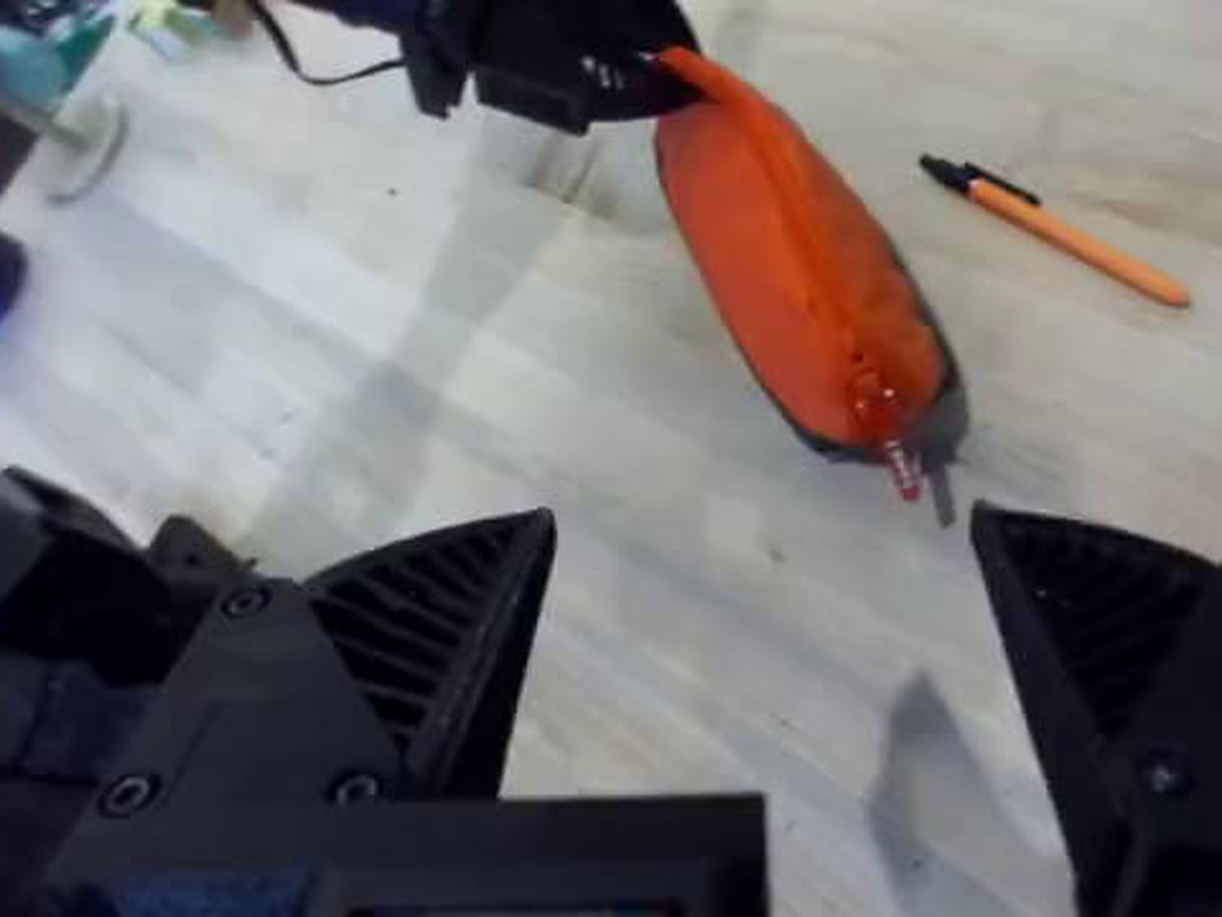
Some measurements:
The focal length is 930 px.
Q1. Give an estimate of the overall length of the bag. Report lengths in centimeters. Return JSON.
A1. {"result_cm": 22.4}

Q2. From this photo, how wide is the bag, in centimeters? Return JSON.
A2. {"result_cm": 7.8}

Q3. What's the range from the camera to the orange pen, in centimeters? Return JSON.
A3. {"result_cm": 44.4}

